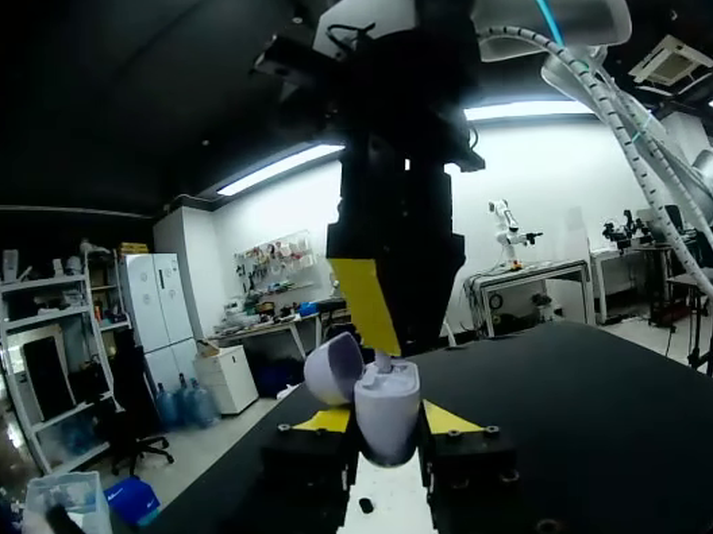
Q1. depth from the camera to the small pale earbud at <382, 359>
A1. About 9.9 cm.

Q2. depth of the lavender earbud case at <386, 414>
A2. About 8.0 cm.

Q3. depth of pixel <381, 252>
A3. About 8.6 cm.

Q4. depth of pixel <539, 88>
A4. About 219.3 cm.

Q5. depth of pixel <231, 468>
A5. About 29.9 cm.

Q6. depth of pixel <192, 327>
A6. About 312.5 cm.

